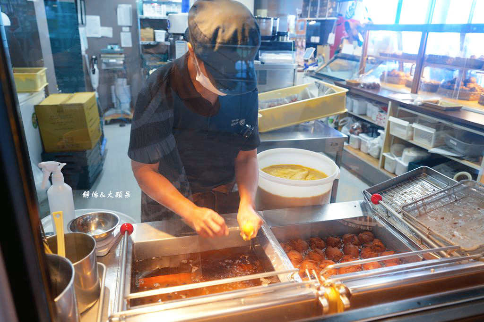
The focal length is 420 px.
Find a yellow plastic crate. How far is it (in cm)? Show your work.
Pixel: (299, 107)
Edges: (259, 116), (345, 97)
Size in the image = sqrt((345 - 259)^2 + (116 - 97)^2) = 88 px
Real size: about 43.0 cm
Distance from the camera = focal length * real size / size in the image = 420 * 43.0 / 88 = 205.2 cm
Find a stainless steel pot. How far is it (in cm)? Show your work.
Pixel: (82, 266)
Edges: (72, 233), (91, 305)
Size in the image = sqrt((91 - 72)^2 + (305 - 233)^2) = 74 px
Real size: about 19.3 cm
Distance from the camera = focal length * real size / size in the image = 420 * 19.3 / 74 = 109.5 cm
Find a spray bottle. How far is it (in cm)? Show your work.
Pixel: (58, 192)
Edges: (48, 161), (66, 227)
Size in the image = sqrt((66 - 48)^2 + (227 - 161)^2) = 68 px
Real size: about 20.8 cm
Distance from the camera = focal length * real size / size in the image = 420 * 20.8 / 68 = 128.5 cm
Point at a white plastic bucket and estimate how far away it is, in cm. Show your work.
Pixel: (294, 188)
Edges: (259, 184), (339, 173)
Size in the image = sqrt((339 - 259)^2 + (184 - 173)^2) = 81 px
Real size: about 33.3 cm
Distance from the camera = focal length * real size / size in the image = 420 * 33.3 / 81 = 172.7 cm
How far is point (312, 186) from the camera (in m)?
1.680
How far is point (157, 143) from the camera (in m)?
1.392
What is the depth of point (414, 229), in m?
1.497
